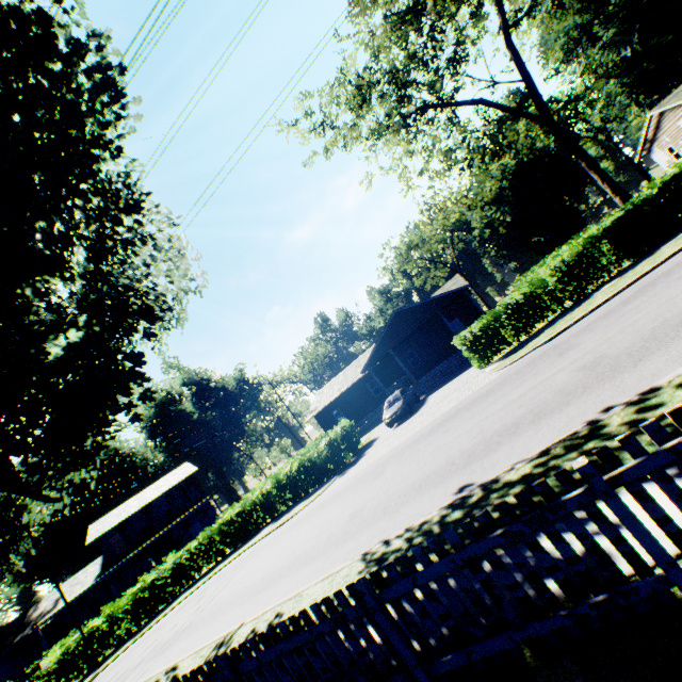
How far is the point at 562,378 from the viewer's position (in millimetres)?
8891

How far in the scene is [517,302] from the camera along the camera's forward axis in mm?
17188

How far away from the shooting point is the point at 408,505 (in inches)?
336

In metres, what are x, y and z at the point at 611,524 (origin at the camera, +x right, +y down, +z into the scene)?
(2.21, 1.51, 2.79)

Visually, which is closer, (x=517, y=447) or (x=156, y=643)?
(x=517, y=447)

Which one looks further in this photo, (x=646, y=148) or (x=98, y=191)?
(x=646, y=148)

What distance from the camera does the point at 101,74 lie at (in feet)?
24.7

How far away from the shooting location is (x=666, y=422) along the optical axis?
449 centimetres

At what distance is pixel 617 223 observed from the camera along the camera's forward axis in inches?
608

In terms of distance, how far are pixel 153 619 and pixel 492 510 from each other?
2425 centimetres

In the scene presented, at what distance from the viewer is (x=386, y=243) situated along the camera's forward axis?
73438 millimetres

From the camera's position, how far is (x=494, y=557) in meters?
3.15

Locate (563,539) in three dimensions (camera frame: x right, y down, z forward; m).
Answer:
(1.91, 1.71, 2.93)

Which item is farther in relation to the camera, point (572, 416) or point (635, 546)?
point (572, 416)

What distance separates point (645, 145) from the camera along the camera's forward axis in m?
32.5

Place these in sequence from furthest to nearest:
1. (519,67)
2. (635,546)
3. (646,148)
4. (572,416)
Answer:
(646,148), (519,67), (572,416), (635,546)

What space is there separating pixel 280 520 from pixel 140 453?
71.4 meters

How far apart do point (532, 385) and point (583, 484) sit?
610cm

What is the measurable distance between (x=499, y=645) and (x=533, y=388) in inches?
311

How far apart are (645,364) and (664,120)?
36349 millimetres

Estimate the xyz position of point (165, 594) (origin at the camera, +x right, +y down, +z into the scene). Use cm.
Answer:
(-1142, 1649, 2222)

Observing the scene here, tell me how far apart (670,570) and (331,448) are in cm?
2055

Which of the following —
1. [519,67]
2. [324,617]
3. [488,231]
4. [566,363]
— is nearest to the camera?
[324,617]
